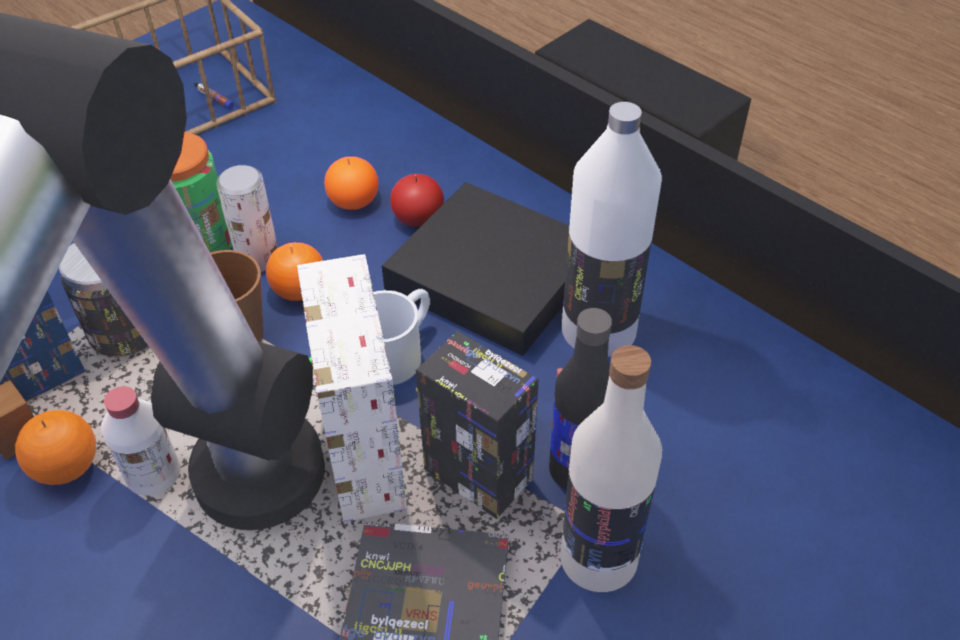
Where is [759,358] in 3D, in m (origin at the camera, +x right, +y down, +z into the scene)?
(0.320, 0.044, 1.156)

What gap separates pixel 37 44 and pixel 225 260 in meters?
0.57

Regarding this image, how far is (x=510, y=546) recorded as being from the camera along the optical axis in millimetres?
996

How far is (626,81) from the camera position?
2166 mm

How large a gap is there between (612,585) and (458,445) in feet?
0.65

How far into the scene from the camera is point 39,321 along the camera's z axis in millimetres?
1065

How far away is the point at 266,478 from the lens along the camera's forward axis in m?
1.00

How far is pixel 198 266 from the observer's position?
75.1 centimetres

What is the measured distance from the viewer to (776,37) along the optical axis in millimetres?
2813

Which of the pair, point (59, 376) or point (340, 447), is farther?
point (59, 376)

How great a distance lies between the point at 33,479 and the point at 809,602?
778mm

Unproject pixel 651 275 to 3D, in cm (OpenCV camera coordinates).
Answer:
(21.2, -5.5, 124.6)

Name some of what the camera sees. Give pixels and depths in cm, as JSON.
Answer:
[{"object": "can", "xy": [247, 213], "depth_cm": 117.7}]

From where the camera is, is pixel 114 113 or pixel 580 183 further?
pixel 580 183

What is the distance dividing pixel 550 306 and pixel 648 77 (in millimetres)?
1160

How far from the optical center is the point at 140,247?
27.13 inches

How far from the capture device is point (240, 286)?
1.17 meters

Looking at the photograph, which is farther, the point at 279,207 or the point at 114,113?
the point at 279,207
